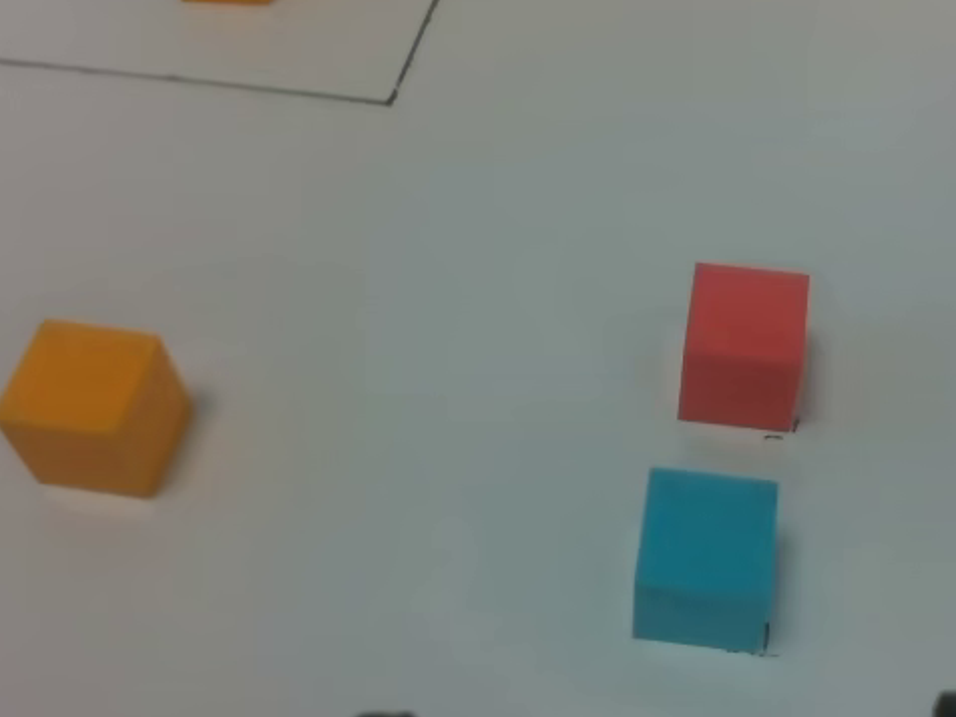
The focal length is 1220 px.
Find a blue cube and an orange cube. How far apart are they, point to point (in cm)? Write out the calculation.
Blue cube: pixel (705, 555), depth ≈ 36.9 cm
Orange cube: pixel (91, 406), depth ≈ 39.2 cm
Gap in the image plane ≈ 19.9 cm
Depth gap = 39.2 - 36.9 = 2.3 cm
Distance = sqrt(gap in the image plane^2 + depth gap^2) = sqrt(19.9^2 + 2.3^2) = 20.0 cm
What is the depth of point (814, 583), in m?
0.409
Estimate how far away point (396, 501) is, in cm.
42.2
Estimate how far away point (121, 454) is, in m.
0.398
